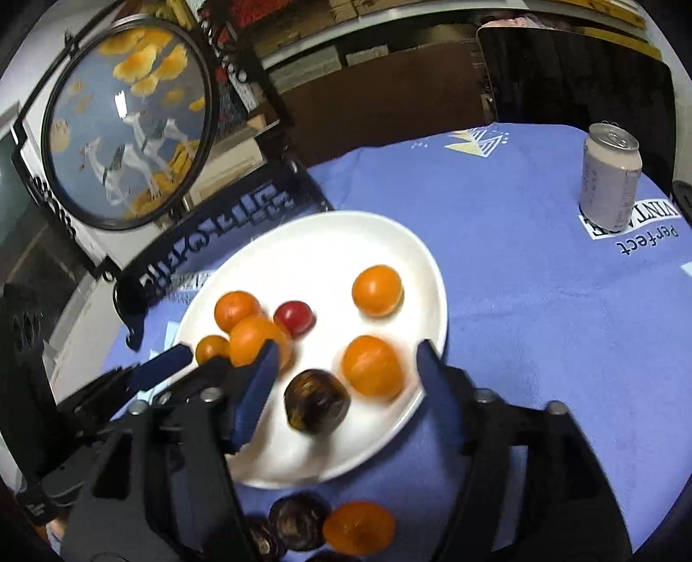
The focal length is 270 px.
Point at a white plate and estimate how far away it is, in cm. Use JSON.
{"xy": [325, 246], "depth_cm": 26.7}
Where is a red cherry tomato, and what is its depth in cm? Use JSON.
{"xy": [295, 317], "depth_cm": 20.3}
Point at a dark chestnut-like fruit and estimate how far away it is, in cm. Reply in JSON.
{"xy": [315, 402], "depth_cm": 14.4}
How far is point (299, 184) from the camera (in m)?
0.315
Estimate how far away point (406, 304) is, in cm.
18.9
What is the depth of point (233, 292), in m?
0.226
